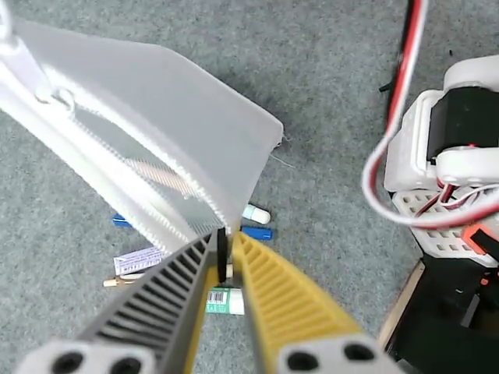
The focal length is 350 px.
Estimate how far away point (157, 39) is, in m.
0.34
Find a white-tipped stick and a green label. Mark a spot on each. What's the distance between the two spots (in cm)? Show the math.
White-tipped stick: pixel (256, 213), depth ≈ 29.6 cm
Green label: pixel (221, 300), depth ≈ 28.1 cm
Gap in the image plane ≈ 7.3 cm
Depth gap = 29.6 - 28.1 = 1.5 cm
Straight-line distance = √(gap in the image plane² + depth gap²) = √(7.3² + 1.5²) = 7.5 cm
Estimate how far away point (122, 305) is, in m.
0.09
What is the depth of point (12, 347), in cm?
31.0
